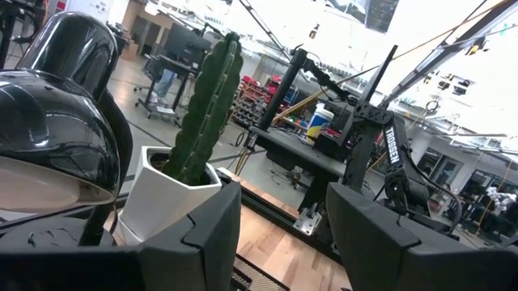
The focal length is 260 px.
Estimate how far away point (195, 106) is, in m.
0.388
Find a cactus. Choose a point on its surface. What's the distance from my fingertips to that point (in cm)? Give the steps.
Where the fingertips would meet: at (285, 194), depth ≈ 11.0 cm
Cactus: at (216, 85), depth ≈ 38.1 cm
Forward = object depth - fingertip depth = 38.1 - 11.0 = 27.1 cm
Right of the fingertips ≈ -7.5 cm
Down from the fingertips ≈ -11.1 cm
Distance = sqrt(forward^2 + right^2 + down^2) = sqrt(27.1^2 + (-7.5)^2 + (-11.1)^2) = 30.2 cm
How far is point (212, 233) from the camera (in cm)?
6.5
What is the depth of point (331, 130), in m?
1.436
